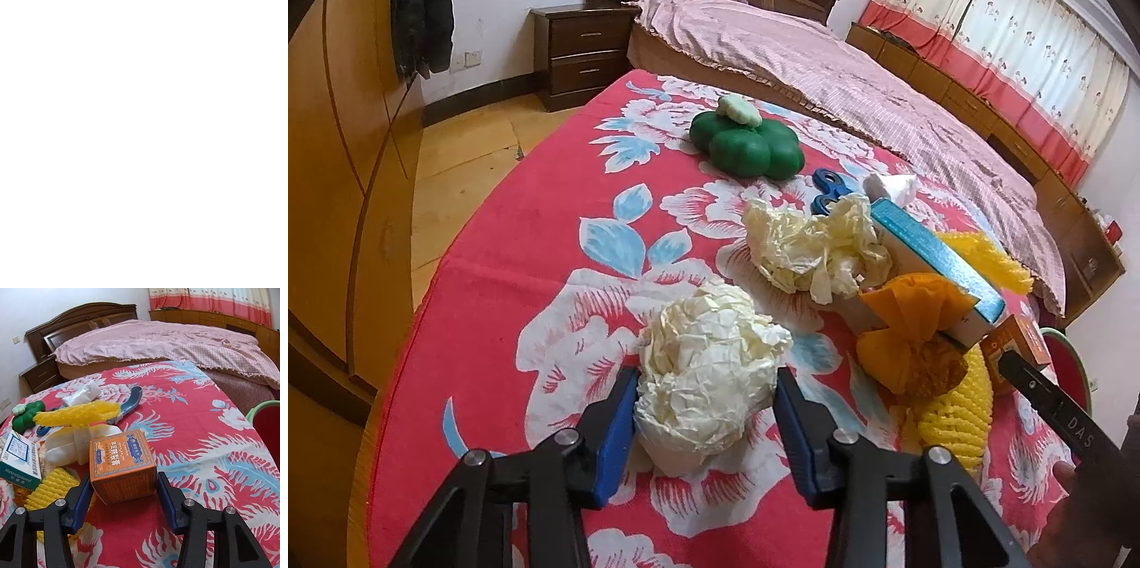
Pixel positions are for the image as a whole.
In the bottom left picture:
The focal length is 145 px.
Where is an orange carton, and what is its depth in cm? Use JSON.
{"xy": [124, 464], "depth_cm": 10.1}
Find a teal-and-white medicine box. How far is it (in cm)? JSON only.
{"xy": [17, 462], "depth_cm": 11.3}
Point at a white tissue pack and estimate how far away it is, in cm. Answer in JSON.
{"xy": [83, 394], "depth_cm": 24.6}
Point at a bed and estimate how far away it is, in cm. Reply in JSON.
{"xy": [164, 340], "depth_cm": 68.3}
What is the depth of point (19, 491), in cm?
10.7
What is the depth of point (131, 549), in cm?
9.6
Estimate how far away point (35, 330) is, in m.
1.149
